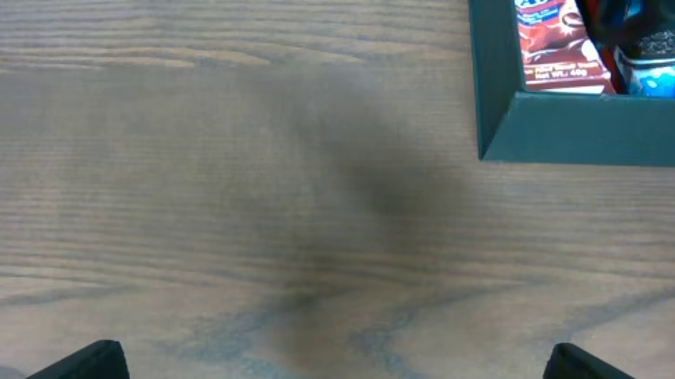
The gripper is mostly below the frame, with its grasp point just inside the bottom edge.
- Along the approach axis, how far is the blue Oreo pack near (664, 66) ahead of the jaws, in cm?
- around 20.1 centimeters
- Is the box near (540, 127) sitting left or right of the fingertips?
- right
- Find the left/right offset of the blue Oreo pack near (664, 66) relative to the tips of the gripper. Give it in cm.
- right: 19.5 centimeters
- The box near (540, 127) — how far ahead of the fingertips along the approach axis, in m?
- around 0.203 meters
